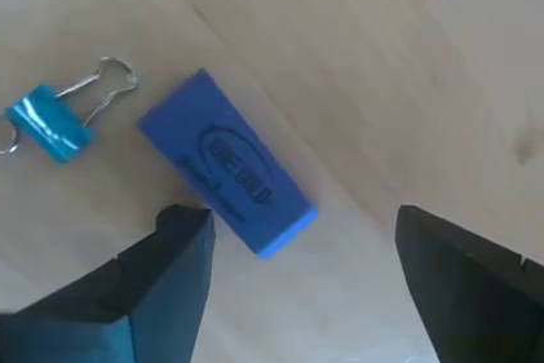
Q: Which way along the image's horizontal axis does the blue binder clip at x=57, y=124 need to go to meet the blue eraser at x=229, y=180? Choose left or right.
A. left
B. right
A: B
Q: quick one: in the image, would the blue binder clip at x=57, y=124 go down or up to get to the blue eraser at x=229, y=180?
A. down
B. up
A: A
